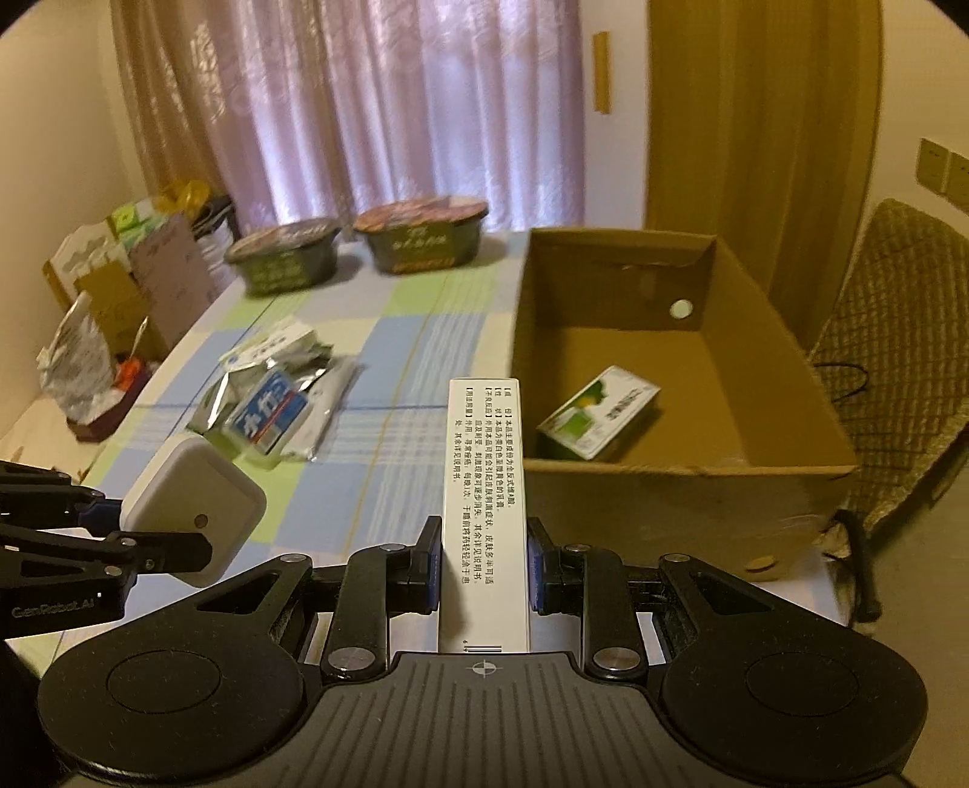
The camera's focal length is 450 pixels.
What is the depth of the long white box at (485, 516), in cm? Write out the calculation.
Real size ≈ 2.3 cm
Endpoints: (444, 516), (525, 516)
Size in pixels = 525 − 444 = 81 px
Distance from the camera = focal length × real size ÷ size in pixels = 450 × 2.3 ÷ 81 = 12.8 cm
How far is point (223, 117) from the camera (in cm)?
125.4
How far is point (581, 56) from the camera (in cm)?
110.6
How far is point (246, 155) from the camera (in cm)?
137.1
